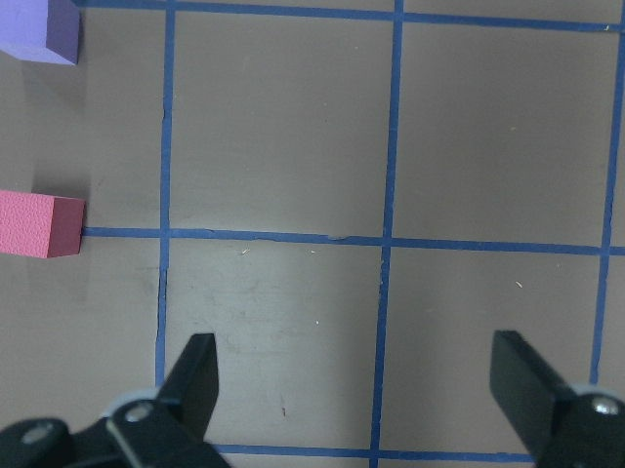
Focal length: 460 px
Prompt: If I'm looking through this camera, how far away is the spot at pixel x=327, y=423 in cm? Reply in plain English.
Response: The depth is 50.6 cm.

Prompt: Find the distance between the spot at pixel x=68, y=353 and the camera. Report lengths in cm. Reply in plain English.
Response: Looks like 49.8 cm.

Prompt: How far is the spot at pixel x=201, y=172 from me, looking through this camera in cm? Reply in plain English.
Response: Maybe 48.9 cm.

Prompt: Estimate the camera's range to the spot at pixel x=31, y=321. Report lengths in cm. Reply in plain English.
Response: I'd estimate 49.5 cm.

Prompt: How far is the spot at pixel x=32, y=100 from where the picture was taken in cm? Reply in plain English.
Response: Its depth is about 48.3 cm.

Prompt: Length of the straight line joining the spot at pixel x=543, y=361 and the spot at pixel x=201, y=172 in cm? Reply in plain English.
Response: That's roughly 42.3 cm.

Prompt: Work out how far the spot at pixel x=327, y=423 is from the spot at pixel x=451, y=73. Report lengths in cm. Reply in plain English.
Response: About 40.4 cm apart.

